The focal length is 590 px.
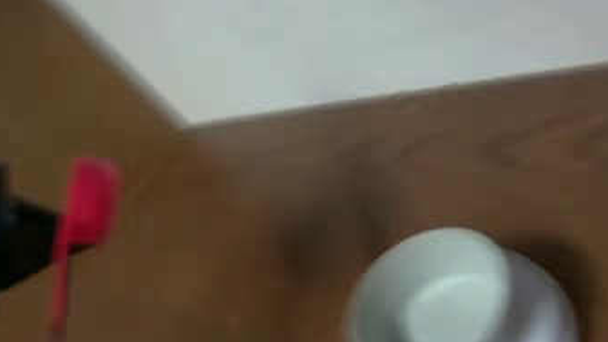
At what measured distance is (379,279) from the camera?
445 mm

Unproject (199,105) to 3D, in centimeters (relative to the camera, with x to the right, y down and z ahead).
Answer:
(-18.5, -11.6, 106.3)

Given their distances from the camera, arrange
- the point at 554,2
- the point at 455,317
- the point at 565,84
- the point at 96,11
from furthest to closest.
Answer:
1. the point at 96,11
2. the point at 565,84
3. the point at 554,2
4. the point at 455,317

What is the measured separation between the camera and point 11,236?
1.299ft

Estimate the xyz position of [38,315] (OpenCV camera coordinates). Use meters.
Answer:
(-0.443, 0.243, 0.984)

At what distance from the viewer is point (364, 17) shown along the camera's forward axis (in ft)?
2.230

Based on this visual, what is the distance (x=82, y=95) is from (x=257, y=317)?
60.5cm

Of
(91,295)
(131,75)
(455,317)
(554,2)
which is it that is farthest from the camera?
(131,75)

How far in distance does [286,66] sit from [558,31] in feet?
1.248

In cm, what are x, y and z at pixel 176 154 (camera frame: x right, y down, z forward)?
(-23.6, -3.0, 110.3)

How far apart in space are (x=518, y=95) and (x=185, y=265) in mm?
482

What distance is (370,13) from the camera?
0.669 m

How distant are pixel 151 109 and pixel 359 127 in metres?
0.506

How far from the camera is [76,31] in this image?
1046mm

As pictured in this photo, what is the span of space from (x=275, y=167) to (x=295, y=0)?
0.231 meters

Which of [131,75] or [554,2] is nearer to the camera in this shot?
[554,2]

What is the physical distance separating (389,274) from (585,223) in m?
0.162

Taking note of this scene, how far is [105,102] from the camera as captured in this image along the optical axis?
1.069 metres

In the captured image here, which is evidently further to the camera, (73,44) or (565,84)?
(73,44)

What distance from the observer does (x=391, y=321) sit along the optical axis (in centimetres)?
44.2

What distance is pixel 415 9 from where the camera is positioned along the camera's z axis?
63.1cm

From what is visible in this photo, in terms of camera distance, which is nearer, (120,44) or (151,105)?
(120,44)

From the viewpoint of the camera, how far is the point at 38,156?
3.266 ft
